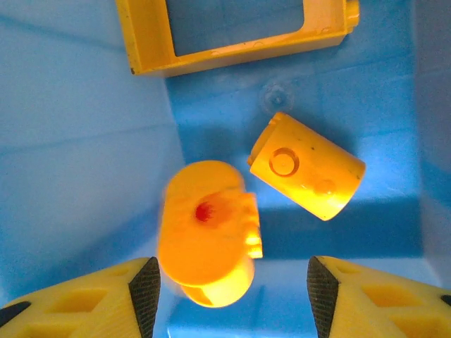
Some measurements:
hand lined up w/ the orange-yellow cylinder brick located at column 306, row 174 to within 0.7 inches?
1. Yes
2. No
2
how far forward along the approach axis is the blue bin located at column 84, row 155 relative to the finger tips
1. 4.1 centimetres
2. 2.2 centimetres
2
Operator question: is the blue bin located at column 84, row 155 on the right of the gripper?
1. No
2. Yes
1
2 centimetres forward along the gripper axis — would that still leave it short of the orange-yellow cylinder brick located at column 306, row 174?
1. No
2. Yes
2
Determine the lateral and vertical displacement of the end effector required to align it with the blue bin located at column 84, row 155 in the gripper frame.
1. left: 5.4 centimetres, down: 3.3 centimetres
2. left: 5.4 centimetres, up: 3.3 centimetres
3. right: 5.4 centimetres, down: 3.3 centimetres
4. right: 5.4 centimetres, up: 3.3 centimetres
2
